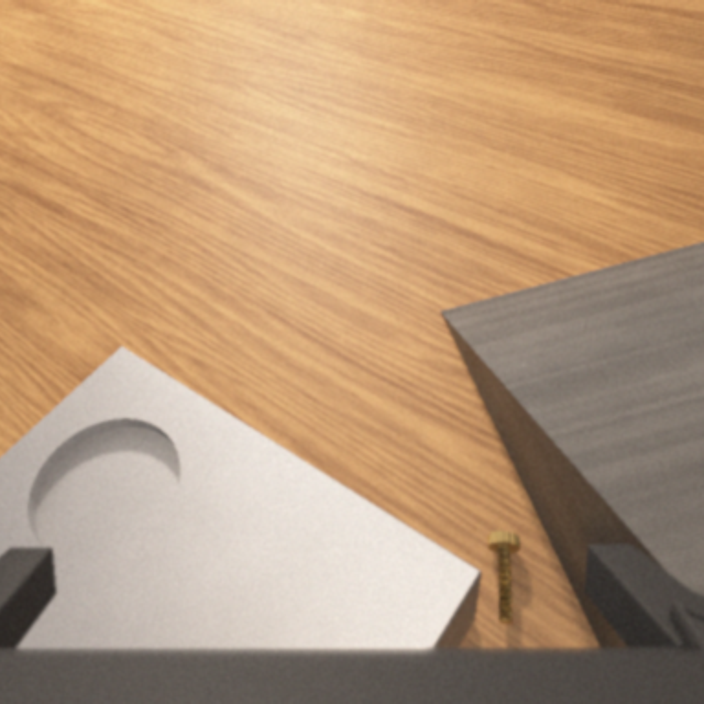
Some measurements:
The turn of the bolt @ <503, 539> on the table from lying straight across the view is 84°.
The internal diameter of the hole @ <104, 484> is 4.7 cm.
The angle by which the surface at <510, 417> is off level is 90°.
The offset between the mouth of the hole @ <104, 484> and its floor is 0.5 cm.
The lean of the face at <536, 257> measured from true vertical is 90°.
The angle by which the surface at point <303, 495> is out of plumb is 90°.
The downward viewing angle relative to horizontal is 51°.
